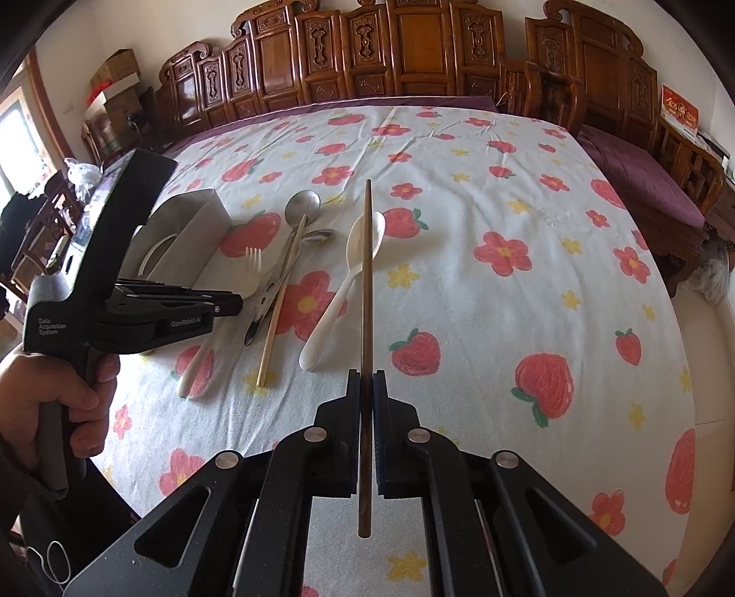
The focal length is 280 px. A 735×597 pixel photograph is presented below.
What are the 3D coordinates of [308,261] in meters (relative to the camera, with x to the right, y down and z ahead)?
(-0.055, -0.046, 0.261)

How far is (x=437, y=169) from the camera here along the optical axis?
12.95 inches

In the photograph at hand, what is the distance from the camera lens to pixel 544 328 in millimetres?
187

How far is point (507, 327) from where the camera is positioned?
0.193 m

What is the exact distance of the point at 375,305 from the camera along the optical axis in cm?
22.1

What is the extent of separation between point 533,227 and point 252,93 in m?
1.549

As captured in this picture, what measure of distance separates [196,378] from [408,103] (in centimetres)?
110.1

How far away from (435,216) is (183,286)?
0.276m

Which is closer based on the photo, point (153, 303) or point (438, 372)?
point (153, 303)

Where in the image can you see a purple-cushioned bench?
(643,175)

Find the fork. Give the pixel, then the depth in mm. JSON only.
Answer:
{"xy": [253, 269], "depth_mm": 267}

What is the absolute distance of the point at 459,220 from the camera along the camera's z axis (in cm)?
26.6

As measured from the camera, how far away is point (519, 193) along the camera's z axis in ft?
0.932

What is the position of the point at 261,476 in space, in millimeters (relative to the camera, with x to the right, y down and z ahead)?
(-30, 48, 67)

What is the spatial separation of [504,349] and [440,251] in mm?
106

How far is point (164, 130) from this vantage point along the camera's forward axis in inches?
51.35

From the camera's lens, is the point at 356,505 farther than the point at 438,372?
No

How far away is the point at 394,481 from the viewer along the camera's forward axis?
65 millimetres

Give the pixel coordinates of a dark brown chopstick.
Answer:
[366, 257]

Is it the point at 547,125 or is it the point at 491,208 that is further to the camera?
the point at 547,125
